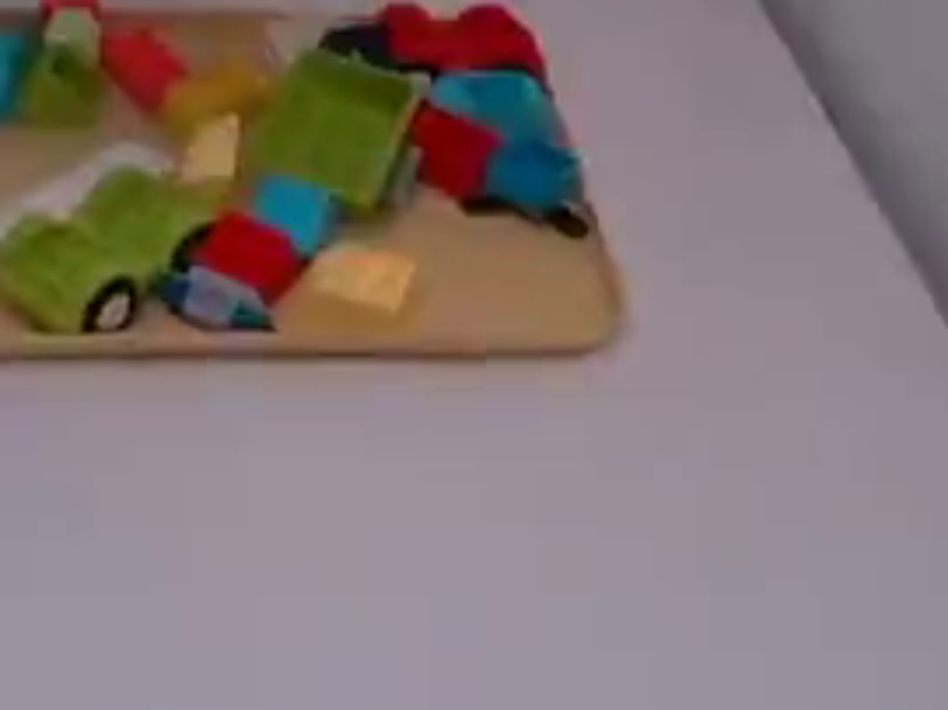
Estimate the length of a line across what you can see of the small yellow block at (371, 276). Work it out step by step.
Physical span ≈ 4.0 cm
Edge pixels: (320, 259), (407, 288)
Span in pixels = √((407 - 320)² + (288 - 259)²) = 92 px
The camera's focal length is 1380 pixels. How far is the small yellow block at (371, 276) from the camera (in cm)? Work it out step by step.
Depth = focal length × physical span / span in pixels = 1380 × 4.0 / 92 = 60.0 cm
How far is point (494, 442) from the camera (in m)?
0.54
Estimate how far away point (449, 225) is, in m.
0.65
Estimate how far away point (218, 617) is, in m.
0.47
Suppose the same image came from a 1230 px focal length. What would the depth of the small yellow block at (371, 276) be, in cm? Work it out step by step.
Depth = focal length × physical span / span in pixels = 1230 × 4.0 / 92 = 53.5 cm
